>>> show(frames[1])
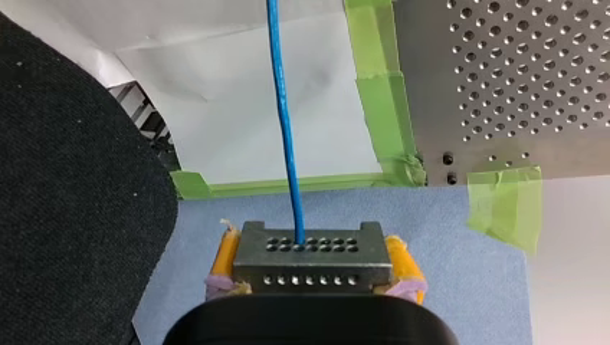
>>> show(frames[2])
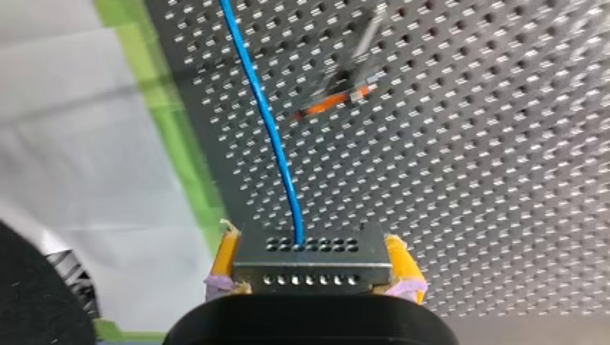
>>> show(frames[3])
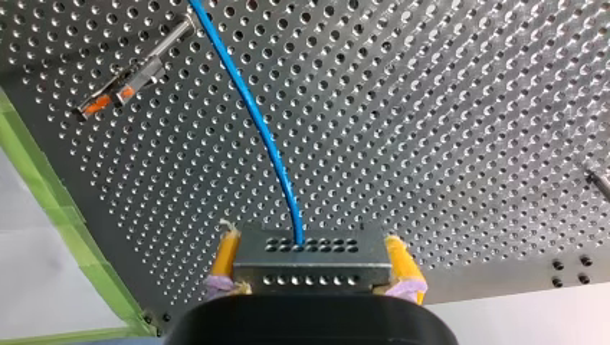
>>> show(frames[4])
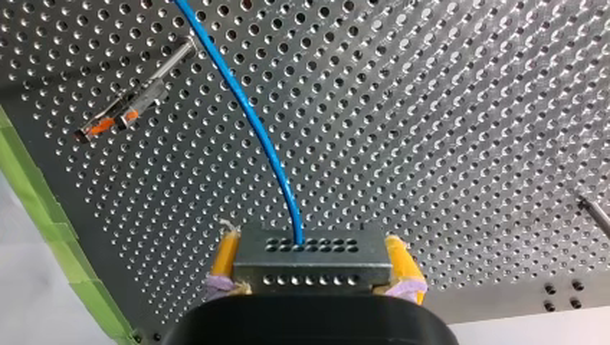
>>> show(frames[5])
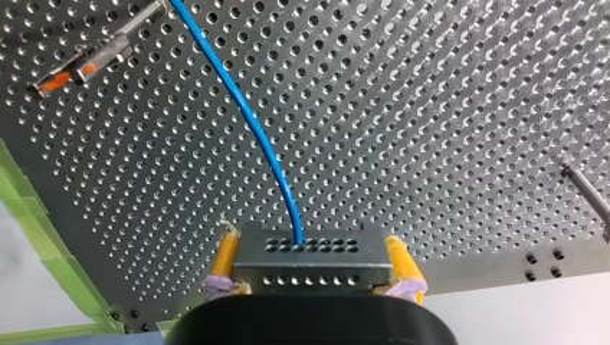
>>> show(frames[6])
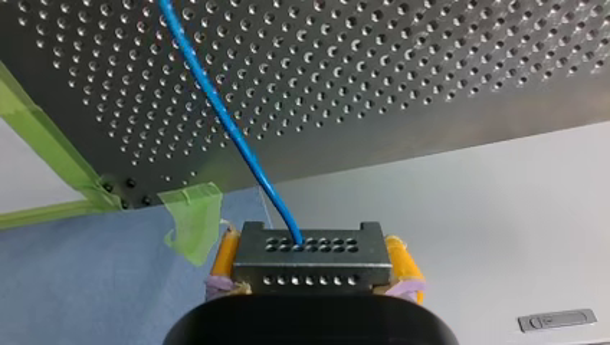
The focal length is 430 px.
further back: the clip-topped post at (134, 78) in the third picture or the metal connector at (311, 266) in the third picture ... the clip-topped post
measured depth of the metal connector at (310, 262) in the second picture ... 11.3 centimeters
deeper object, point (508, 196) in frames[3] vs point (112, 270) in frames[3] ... point (112, 270) in frames[3]
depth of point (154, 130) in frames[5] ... 41.6 centimeters
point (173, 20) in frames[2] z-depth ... 38.3 centimeters
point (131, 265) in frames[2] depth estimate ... 61.0 centimeters
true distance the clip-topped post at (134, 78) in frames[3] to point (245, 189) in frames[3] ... 23.0 centimeters
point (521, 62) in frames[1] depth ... 36.3 centimeters
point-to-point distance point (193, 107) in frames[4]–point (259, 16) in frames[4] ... 10.5 centimeters
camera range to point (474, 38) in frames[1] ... 35.6 centimeters
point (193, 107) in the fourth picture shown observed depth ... 40.4 centimeters
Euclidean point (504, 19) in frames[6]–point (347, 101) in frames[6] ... 13.9 centimeters
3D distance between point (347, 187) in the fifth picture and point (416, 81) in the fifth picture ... 12.8 centimeters
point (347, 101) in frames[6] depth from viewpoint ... 39.3 centimeters
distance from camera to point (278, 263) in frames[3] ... 11.3 centimeters
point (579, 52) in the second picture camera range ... 31.7 centimeters
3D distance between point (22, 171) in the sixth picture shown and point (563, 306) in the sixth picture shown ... 81.4 centimeters
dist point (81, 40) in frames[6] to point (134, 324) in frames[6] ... 49.2 centimeters
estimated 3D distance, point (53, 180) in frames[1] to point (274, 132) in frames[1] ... 22.7 centimeters
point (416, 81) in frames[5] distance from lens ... 38.2 centimeters
